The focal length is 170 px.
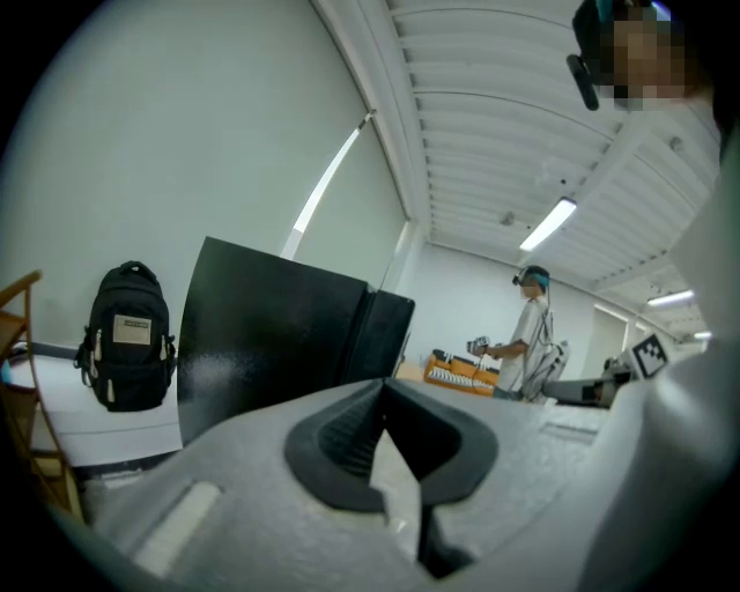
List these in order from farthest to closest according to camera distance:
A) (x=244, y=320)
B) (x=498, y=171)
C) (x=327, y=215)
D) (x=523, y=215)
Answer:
1. (x=523, y=215)
2. (x=498, y=171)
3. (x=327, y=215)
4. (x=244, y=320)

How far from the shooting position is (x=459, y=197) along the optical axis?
2222 mm

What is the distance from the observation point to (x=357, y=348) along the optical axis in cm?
14.9

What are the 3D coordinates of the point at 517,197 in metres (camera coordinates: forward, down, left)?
(1.704, -1.257, -1.822)

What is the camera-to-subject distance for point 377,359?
145mm

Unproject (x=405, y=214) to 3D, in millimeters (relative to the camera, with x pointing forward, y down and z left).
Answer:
(2642, -1292, -476)

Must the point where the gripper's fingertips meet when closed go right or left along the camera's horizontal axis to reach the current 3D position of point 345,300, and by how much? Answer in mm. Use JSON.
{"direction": "left", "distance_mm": 36}

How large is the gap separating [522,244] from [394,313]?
9.941 feet

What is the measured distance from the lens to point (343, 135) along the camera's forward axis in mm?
1038

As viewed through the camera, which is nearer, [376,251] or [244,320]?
[244,320]

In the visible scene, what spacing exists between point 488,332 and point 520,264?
1545 mm

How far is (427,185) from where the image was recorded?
7.352ft

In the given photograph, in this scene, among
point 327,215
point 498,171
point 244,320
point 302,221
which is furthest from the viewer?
point 498,171

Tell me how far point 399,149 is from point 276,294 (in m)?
2.101

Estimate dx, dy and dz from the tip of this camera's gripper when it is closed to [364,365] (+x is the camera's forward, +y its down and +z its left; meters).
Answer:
(0.036, 0.009, 0.017)

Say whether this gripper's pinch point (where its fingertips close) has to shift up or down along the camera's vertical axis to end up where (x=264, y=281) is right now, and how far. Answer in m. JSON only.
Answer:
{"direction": "up", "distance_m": 0.069}

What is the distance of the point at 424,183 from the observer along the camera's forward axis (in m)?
2.169

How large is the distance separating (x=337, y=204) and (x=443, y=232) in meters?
2.751

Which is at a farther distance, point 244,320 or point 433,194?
point 433,194

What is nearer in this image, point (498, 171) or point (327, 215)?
point (327, 215)

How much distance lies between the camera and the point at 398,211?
2366 millimetres

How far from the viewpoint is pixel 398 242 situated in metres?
2.719

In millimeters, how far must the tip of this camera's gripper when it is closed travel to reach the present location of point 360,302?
68

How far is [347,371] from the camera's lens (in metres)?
0.148

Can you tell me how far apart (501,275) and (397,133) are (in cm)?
315.1

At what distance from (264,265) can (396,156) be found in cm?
208.3

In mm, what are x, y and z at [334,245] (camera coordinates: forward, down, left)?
(1421, -414, 345)
